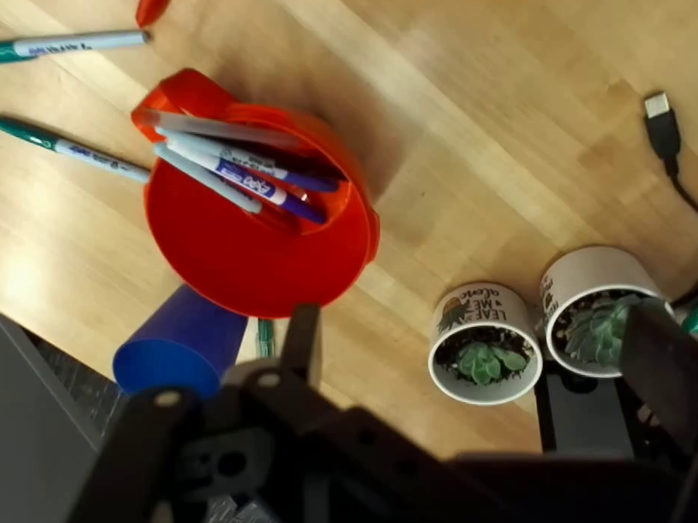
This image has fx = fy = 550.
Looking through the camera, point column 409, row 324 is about 45 cm away.
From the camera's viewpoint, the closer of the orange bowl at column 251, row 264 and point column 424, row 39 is point column 424, row 39.
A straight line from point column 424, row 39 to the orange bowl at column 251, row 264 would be 19 cm long.
